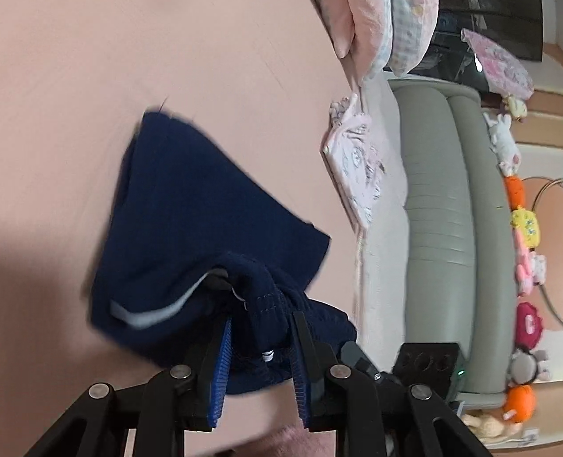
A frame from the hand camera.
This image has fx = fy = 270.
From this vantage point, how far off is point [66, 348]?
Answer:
Somewhere near 9.5 centimeters.
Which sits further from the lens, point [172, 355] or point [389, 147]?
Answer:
Point [389, 147] is the more distant one.
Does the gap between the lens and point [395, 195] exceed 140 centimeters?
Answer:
No.
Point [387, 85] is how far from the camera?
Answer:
Close to 99.7 centimeters.
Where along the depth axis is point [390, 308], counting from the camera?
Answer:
Roughly 66.7 centimeters from the viewpoint.
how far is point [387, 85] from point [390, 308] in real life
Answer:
Looks like 91.0 centimeters.
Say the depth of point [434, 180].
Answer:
Point [434, 180] sits about 92.6 centimeters away.
